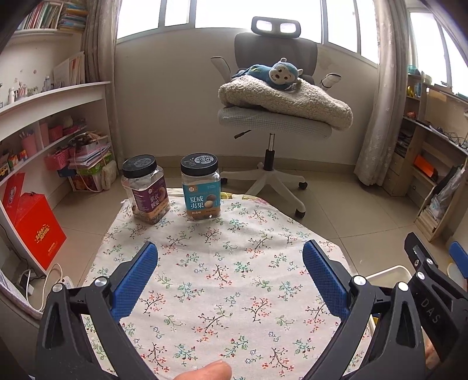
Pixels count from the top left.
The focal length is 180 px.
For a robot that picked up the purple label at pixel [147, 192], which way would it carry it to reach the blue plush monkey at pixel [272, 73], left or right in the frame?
right

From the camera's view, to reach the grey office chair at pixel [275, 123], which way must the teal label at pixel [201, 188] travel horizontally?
right

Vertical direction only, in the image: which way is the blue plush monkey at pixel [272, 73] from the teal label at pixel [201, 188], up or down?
up

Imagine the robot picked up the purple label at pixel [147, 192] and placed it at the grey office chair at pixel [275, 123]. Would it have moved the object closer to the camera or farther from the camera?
farther

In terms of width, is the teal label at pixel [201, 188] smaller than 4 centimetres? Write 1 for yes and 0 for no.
0

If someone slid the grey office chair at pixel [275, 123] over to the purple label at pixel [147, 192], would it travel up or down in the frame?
down

